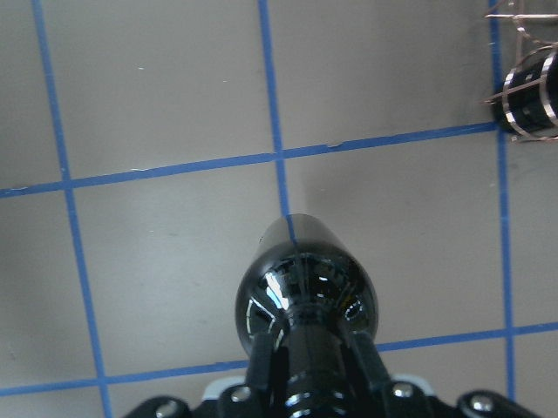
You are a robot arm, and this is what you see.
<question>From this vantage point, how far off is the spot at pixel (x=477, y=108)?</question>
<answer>0.449 m.</answer>
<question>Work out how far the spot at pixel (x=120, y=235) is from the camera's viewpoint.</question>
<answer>0.468 m.</answer>
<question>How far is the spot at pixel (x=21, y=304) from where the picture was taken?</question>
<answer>0.479 m.</answer>
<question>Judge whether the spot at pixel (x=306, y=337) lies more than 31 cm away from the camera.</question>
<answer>No.</answer>
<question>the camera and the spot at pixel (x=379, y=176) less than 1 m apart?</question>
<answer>Yes.</answer>
